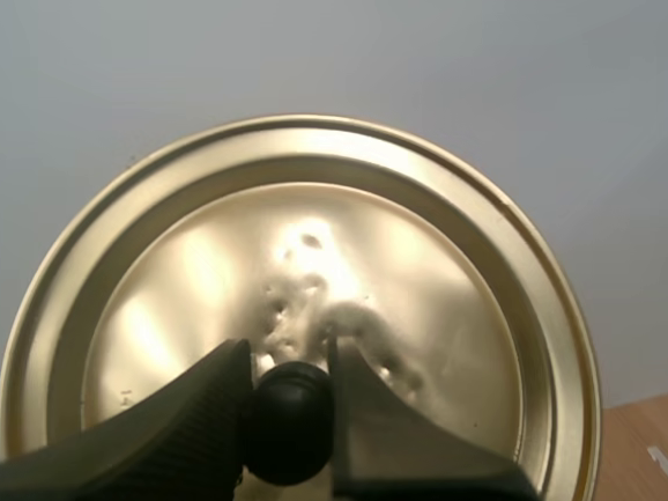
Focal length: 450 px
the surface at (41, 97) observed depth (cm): 30
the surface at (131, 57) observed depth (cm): 29
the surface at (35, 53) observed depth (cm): 29
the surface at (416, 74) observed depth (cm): 32
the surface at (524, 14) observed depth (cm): 31
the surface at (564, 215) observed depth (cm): 39
